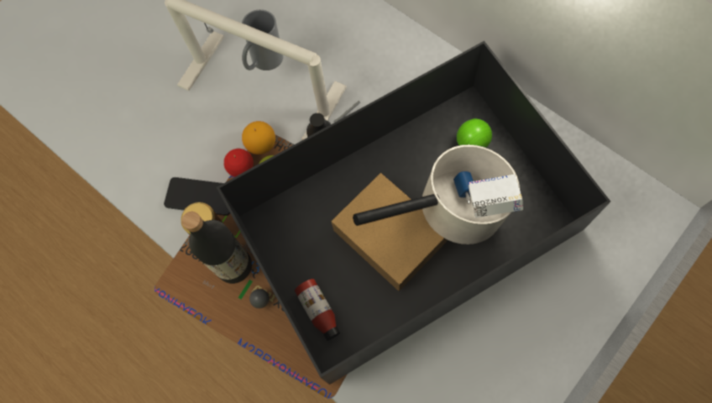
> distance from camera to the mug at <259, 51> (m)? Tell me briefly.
1.29 metres, roughly.
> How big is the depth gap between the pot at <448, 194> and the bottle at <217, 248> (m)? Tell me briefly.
0.17 metres, approximately.
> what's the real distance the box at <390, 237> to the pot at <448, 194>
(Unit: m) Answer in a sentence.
They're about 0.15 metres apart.
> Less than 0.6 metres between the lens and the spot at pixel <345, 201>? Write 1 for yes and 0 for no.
0
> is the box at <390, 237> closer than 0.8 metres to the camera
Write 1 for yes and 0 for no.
0
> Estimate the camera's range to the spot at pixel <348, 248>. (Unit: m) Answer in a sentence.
Its depth is about 1.31 metres.
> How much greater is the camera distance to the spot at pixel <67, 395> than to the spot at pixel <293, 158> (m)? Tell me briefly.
0.91 metres farther.
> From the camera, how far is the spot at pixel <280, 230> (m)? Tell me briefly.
Looks like 1.33 metres.
